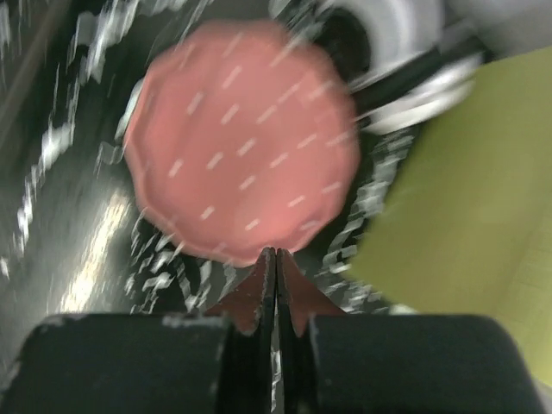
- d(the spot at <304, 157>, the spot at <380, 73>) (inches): 4
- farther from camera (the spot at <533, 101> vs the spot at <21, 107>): spot at <533, 101>
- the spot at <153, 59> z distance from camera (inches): 11
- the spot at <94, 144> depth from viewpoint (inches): 11
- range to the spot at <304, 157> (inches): 13
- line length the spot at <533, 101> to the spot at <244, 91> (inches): 10
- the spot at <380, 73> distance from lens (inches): 11
